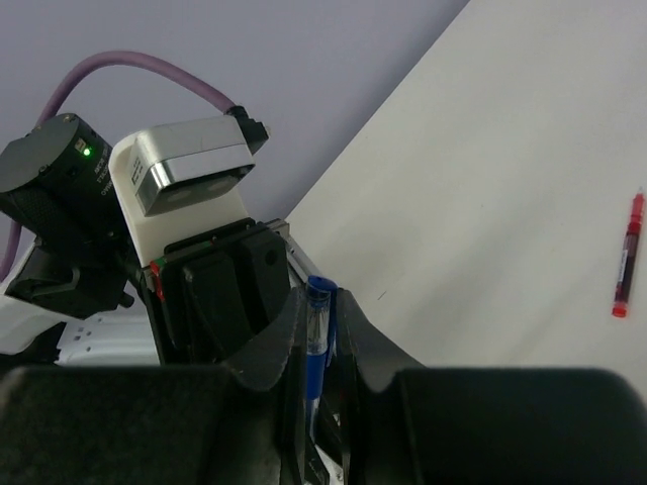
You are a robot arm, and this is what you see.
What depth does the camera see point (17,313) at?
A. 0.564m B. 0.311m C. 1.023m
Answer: B
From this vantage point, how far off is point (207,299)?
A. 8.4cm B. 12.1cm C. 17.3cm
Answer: C
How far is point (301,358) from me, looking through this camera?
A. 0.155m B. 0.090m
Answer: B
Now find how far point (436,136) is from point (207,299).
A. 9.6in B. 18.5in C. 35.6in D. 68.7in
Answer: B
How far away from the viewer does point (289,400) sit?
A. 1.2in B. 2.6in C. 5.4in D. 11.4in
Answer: B
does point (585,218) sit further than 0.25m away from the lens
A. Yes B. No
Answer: A
